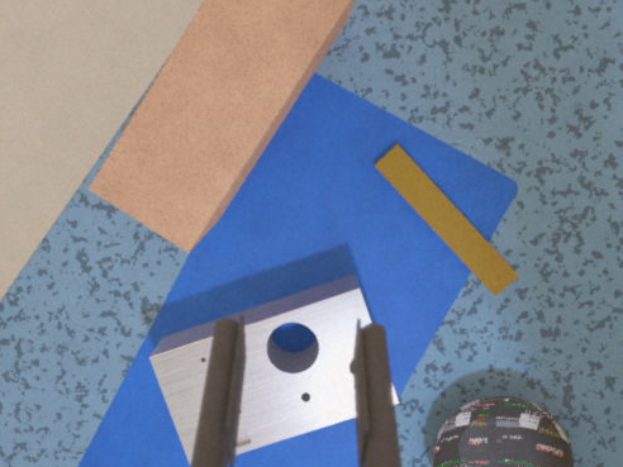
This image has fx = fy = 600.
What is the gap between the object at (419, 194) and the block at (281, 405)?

8.7 cm

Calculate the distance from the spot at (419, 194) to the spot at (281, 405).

23.9 cm

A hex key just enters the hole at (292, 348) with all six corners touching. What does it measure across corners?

4.9 cm

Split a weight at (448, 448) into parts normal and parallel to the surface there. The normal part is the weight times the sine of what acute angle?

60 deg

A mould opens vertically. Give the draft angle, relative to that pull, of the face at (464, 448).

86 deg

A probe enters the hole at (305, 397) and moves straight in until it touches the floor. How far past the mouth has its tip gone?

1.7 cm

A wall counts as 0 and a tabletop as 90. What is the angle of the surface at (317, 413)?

90 deg

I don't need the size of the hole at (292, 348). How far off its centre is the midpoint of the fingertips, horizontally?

16.1 cm

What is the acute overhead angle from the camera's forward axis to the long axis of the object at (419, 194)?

39 deg

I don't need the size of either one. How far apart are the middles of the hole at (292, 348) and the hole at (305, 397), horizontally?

4.9 cm

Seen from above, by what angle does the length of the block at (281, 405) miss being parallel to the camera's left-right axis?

19 deg

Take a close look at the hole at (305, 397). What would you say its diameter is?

1.0 cm

